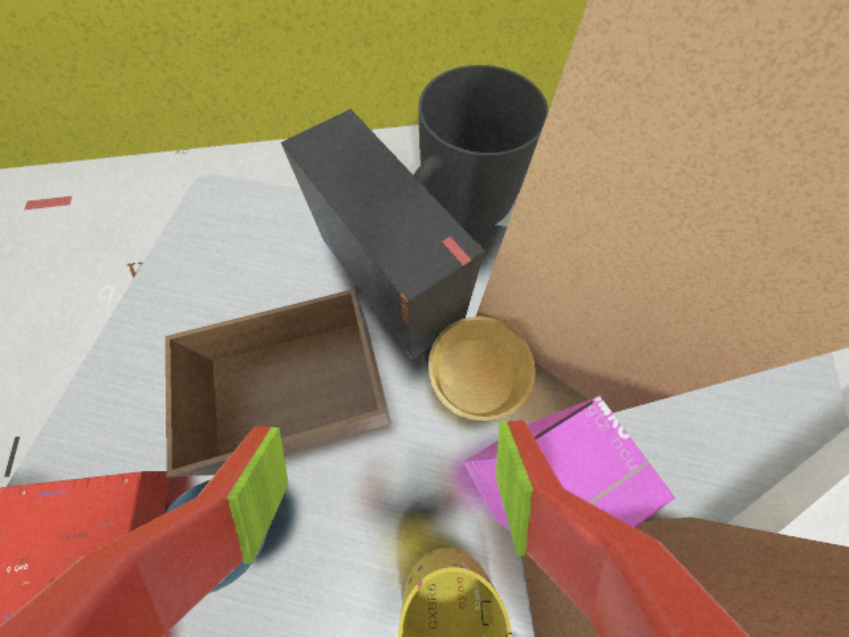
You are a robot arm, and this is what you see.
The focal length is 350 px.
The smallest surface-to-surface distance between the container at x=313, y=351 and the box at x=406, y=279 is 10 millimeters.
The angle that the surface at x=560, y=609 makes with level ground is 90°.
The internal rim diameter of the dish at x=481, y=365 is 67 millimeters.
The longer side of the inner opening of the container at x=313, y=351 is 115 millimeters.
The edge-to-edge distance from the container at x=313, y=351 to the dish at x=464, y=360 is 34 millimeters.
